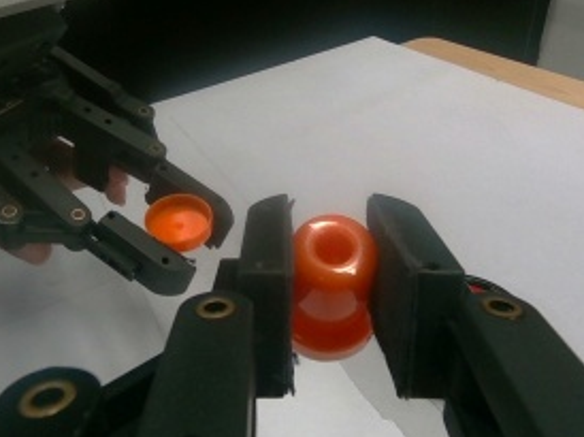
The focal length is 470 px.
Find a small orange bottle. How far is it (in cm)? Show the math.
Location: (331, 284)
Edge pixels: (332, 359), (336, 216)
Size in pixels = √((336 − 332)² + (359 − 216)²) = 143 px
True size ≈ 2.9 cm
Depth = focal length × true size / size in pixels = 470 × 2.9 / 143 = 9.5 cm
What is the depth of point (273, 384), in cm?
7.6
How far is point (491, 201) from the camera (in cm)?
31.5
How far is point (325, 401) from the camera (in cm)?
21.2
